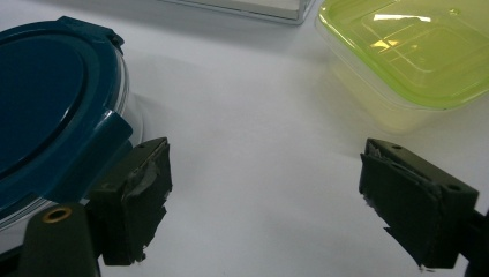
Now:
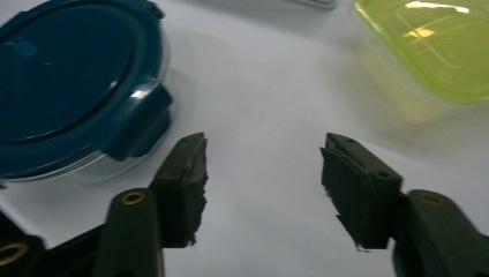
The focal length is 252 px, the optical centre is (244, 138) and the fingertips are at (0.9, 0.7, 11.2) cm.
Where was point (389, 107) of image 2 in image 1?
[367, 118]
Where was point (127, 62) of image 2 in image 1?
[79, 92]
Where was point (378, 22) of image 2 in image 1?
[346, 33]
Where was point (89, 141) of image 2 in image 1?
[30, 186]
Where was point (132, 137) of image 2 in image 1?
[85, 176]
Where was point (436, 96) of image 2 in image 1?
[413, 103]
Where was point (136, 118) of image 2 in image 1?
[89, 153]
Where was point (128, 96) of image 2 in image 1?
[79, 128]
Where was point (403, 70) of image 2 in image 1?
[376, 80]
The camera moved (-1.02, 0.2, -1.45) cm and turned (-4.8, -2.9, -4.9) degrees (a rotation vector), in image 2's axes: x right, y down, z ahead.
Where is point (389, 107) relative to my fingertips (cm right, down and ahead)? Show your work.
Same point in image 1: (367, 118)
Lens distortion: small
Corrected for the turn = (367, 118) rotated by (4.8, 2.9, 4.9) degrees = (387, 107)
Shift in x = 387 - 389 = -2 px, too small to triangulate
Estimated depth ≈ 19.3 cm
Right of the camera = (x - centre x) * depth / focal length = (389 - 244) * 19.3 / 252 = 11.1 cm
Down from the camera = (y - centre y) * depth / focal length = (107 - 138) * 19.3 / 252 = -2.4 cm
Offset = (right, down, depth) - fingertips = (11.1, -2.4, 19.3) - (0.9, 0.7, 11.2) = (10.2, -3.1, 8.1) cm
Is that point where the fingertips would close? no
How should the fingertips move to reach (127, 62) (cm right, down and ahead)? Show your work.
Same point in image 1: (79, 92)
Lens distortion: small
Corrected for the turn = (79, 92) rotated by (4.8, 2.9, 4.9) degrees = (99, 58)
Shift in x = 99 - 127 = -28 px
Pixels from centre = 99 - 244 = -145 px
Depth = (focal length * move right - pixels from centre * move ahead) / shift = (252 * (-1.02) - (-145) * (-1.45)) / (-28) = (-257.04 - 210.25) / (-28) = -467.29 / (-28) = 16.7 cm
Right of the camera = (x - centre x) * depth / focal length = (127 - 244) * 16.7 / 252 = -7.8 cm
Down from the camera = (y - centre y) * depth / focal length = (62 - 138) * 16.7 / 252 = -5.0 cm
Offset = (right, down, depth) - fingertips = (-7.8, -5.0, 16.7) - (0.9, 0.7, 11.2) = (-8.7, -5.7, 5.5) cm
Is that point where the fingertips would close? no
